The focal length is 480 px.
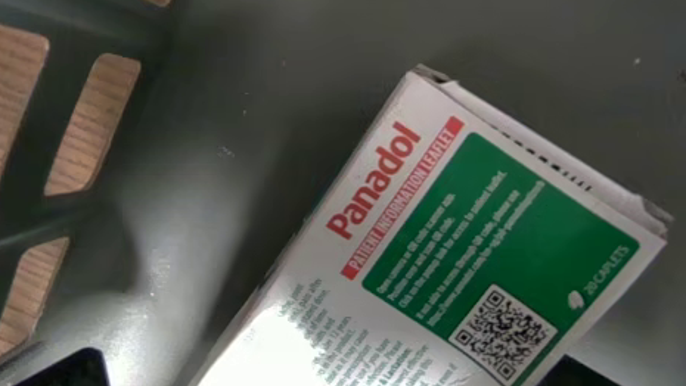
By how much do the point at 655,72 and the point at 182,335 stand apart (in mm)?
117

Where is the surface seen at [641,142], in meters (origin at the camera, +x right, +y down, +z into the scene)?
(0.062, -0.011, 0.103)

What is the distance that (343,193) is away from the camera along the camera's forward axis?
90mm

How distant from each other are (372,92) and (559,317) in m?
0.06

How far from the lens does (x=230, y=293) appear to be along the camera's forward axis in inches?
4.33

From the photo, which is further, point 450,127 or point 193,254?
point 193,254

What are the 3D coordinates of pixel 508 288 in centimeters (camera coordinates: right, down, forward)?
(3.1, 1.8, 9.2)

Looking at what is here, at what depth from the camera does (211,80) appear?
0.10 m

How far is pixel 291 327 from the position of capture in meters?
0.09

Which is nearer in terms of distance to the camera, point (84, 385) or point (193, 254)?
point (84, 385)

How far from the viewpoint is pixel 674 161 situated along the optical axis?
10.4 cm

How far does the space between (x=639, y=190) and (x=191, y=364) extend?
0.356 feet

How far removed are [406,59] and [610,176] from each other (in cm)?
5.0

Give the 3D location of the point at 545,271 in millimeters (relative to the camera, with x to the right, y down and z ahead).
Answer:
(37, 15, 91)

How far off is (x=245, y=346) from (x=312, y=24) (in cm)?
6.8

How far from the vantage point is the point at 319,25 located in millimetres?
102

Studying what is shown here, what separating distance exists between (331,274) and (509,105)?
0.05m

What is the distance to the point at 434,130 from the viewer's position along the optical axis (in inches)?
3.45

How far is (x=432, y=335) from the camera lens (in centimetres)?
9.3

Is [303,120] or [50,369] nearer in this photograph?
[50,369]

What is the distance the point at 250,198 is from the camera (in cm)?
10.7
